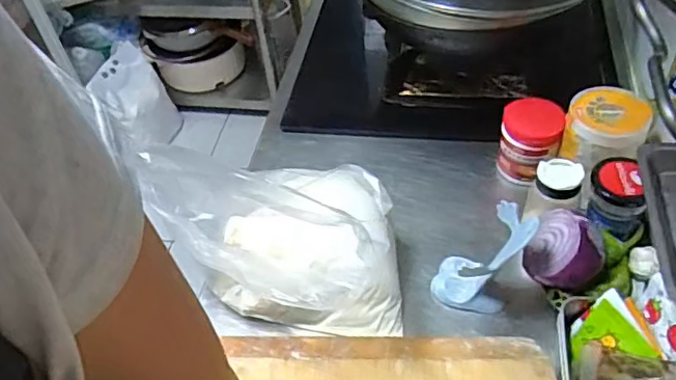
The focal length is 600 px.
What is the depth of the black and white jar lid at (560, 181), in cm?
63.6
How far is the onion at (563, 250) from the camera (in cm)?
58.5
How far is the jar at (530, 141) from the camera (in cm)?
73.8
